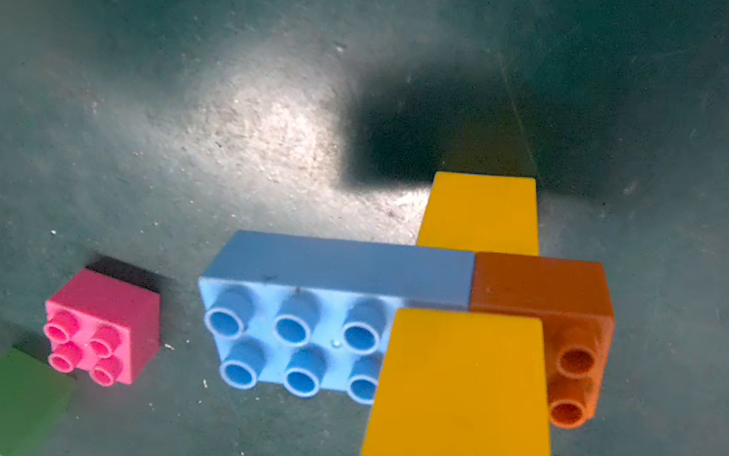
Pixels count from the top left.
the spot at pixel (147, 147) or the spot at pixel (696, 302) in front ... The spot at pixel (696, 302).
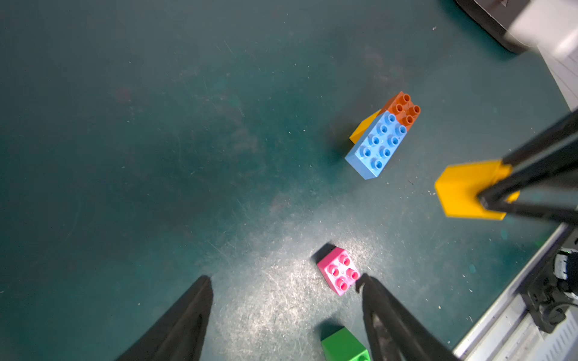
the spot at pixel (466, 62) or the spot at pixel (143, 23) in front ... The spot at pixel (143, 23).
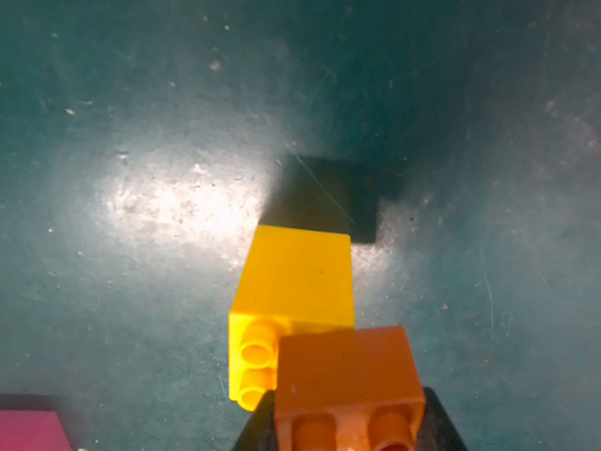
the spot at pixel (78, 441) or the spot at pixel (229, 227) in front ... The spot at pixel (229, 227).
